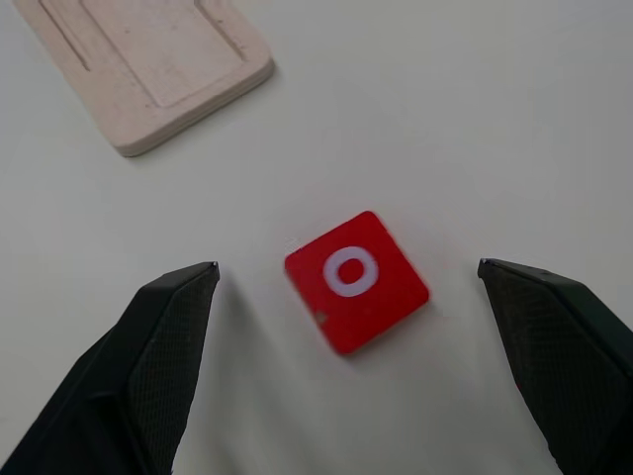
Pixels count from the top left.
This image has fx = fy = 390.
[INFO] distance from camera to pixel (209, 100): 5.0 inches
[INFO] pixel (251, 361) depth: 4.2 inches
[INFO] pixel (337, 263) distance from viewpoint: 4.0 inches
